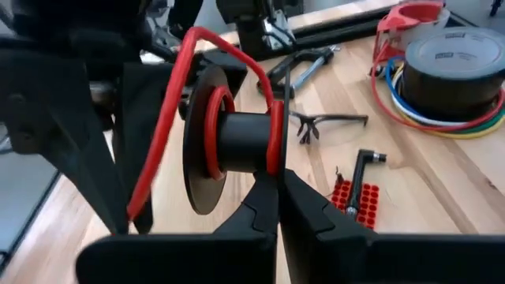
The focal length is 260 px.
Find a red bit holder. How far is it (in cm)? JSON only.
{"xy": [368, 202], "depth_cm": 26.6}
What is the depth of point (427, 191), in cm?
27.5
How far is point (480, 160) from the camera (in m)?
0.28
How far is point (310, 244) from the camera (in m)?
0.06
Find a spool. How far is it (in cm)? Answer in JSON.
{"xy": [454, 65], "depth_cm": 30.0}
